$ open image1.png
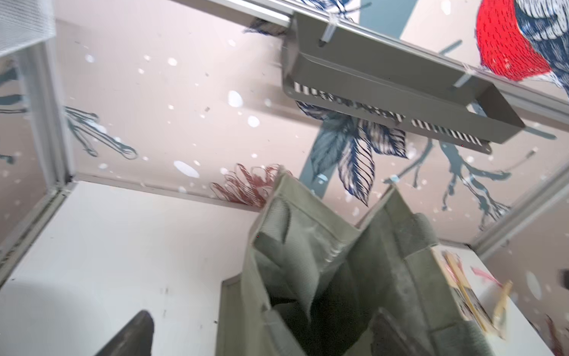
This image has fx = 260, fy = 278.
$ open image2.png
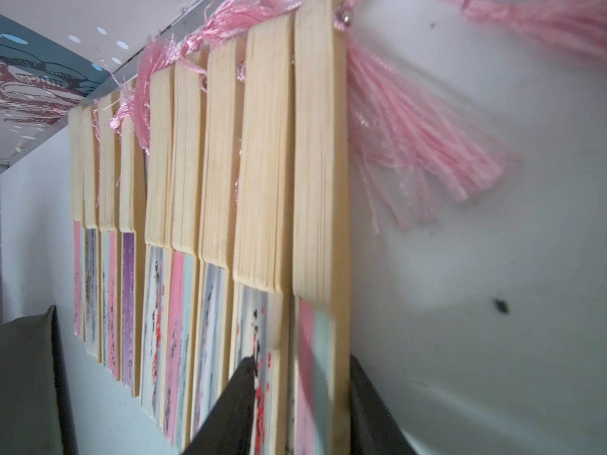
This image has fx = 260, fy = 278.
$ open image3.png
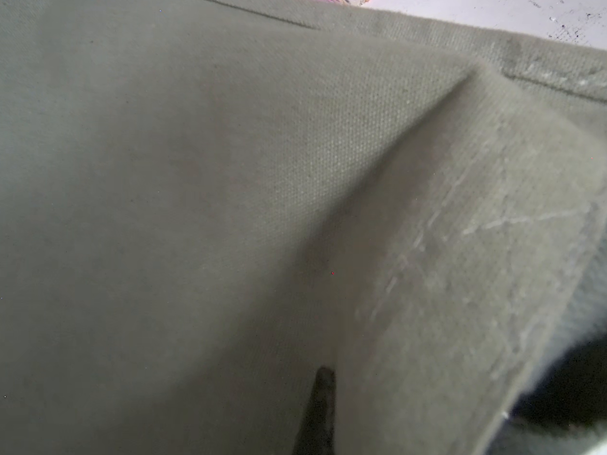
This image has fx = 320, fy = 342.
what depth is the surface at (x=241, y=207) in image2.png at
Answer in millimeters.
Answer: 112 millimetres
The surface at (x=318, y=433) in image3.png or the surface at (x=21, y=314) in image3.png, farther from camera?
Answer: The surface at (x=21, y=314) in image3.png
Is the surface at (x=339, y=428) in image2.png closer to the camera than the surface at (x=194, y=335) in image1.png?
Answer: Yes
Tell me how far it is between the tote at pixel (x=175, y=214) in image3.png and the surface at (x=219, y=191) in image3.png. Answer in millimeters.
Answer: 17 millimetres
